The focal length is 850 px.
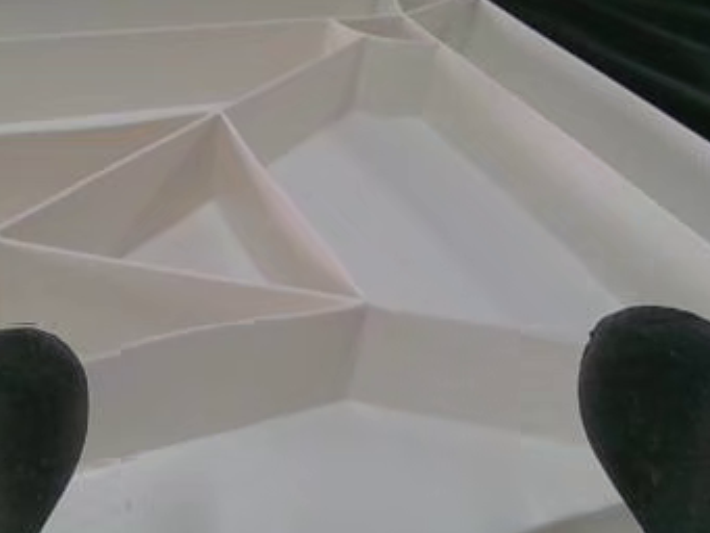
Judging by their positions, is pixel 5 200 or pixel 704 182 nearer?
pixel 5 200

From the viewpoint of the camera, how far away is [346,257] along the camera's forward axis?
0.27 meters

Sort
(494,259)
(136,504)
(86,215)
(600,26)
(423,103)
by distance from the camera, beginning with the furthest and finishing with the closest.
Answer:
(600,26) > (423,103) > (494,259) > (86,215) > (136,504)

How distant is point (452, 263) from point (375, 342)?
6.7 centimetres

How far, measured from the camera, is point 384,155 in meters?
0.32

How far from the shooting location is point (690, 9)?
0.53 m

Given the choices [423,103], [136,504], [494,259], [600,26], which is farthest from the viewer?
[600,26]

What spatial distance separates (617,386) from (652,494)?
1.2cm

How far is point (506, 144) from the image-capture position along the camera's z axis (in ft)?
1.05

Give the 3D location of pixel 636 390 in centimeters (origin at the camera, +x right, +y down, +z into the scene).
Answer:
(3.0, 1.3, 9.2)

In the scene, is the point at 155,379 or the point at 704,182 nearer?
the point at 155,379

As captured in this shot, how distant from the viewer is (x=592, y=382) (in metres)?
0.10

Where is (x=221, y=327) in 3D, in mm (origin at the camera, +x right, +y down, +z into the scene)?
(-32, 15, 200)

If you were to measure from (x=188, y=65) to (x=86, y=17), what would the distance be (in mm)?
46

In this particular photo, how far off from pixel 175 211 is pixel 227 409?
3.02 inches

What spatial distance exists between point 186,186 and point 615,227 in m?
0.14

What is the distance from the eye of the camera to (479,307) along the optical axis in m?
0.26

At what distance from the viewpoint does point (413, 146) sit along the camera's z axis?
0.33 meters

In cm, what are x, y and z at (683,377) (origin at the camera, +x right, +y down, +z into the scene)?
(3.1, 1.1, 8.4)

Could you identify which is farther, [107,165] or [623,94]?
[623,94]

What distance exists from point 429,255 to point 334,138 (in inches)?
2.93

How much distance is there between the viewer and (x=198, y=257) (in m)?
0.25

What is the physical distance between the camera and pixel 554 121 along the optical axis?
0.34m
